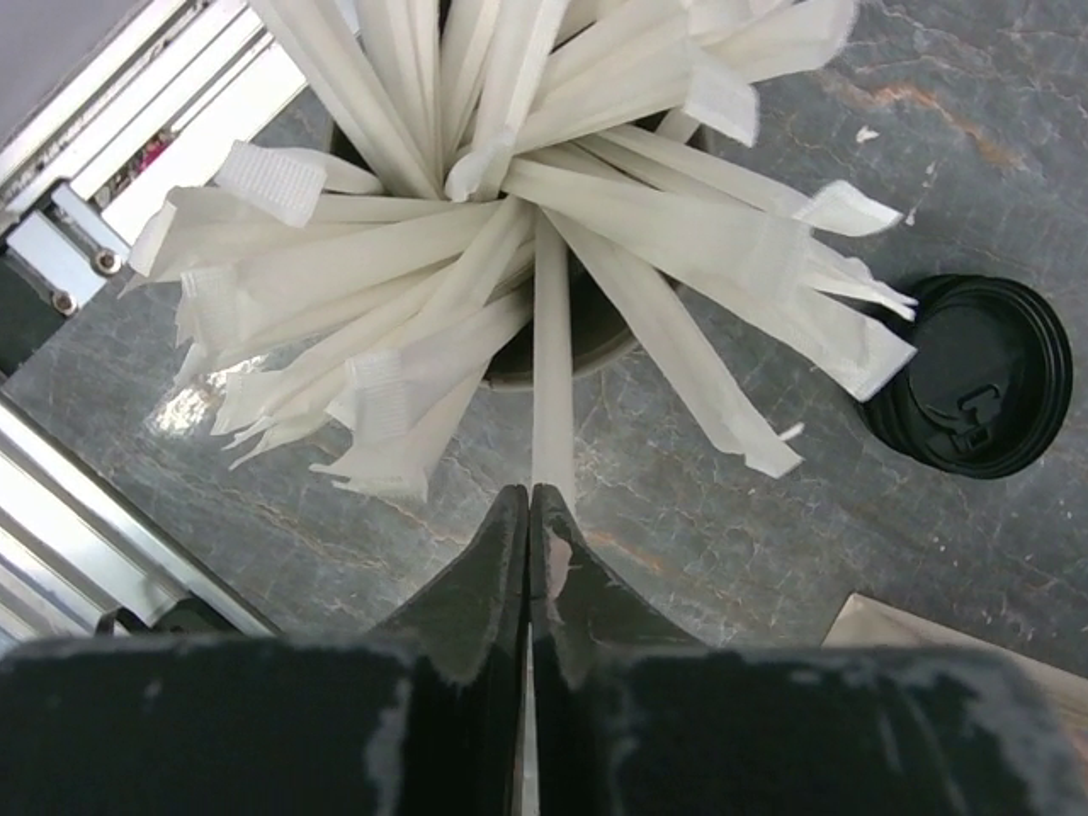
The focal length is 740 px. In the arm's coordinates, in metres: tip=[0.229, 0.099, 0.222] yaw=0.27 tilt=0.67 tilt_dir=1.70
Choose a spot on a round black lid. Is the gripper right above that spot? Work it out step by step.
Round black lid: pixel (974, 374)
Spot straight below the gripper: (482, 355)
Offset right in the image ~ 0.230 m
Offset up in the image ~ -0.009 m
Image right, in the arm's axes = (cos(yaw), sin(yaw)) = (cos(0.27), sin(0.27)) = (0.964, 0.267)
Image up, in the arm's axes = (-sin(yaw), cos(yaw)) = (-0.267, 0.964)
Move = offset right * image right + offset up * image up = 0.230 * (0.964, 0.267) + (-0.009) * (-0.267, 0.964) = (0.224, 0.053) m
New position = tip + move = (0.229, 0.099) + (0.224, 0.053) = (0.453, 0.152) m
Length of the move = sqrt(0.224**2 + 0.053**2) = 0.230 m
Lined up (within 0.02 m)? 0.230 >= 0.02, so no
